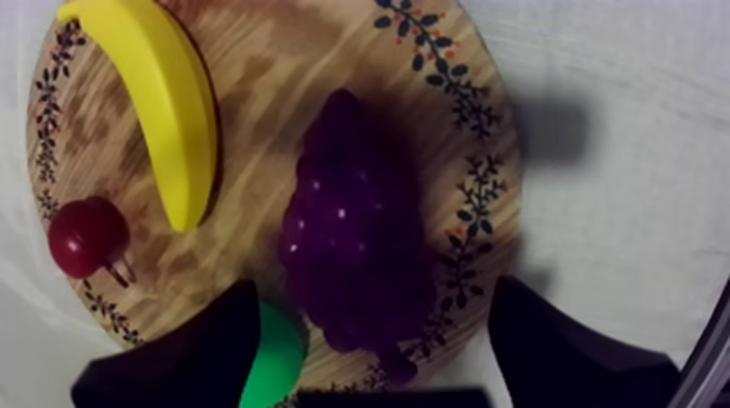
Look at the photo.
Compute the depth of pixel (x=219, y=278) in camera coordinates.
24.6 cm.

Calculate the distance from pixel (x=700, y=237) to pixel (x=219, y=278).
29.5 cm.

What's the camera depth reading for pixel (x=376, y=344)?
18.4 cm.

